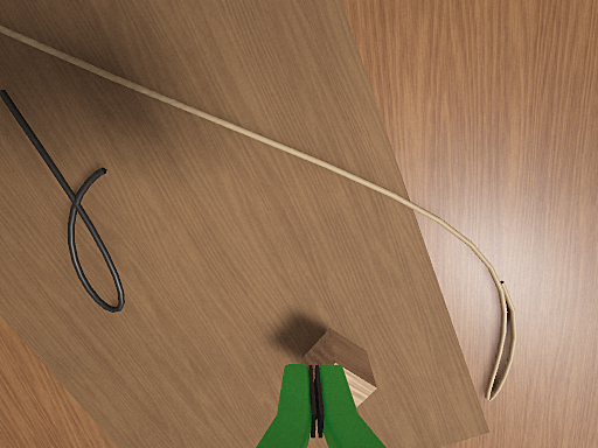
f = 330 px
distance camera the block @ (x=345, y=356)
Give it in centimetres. 23.7
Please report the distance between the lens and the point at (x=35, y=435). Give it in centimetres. 29.3
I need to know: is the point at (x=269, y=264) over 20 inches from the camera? No.
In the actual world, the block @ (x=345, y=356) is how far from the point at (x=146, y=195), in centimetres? 17.7
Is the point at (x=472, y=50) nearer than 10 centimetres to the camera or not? No.
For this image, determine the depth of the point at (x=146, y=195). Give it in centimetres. 22.1
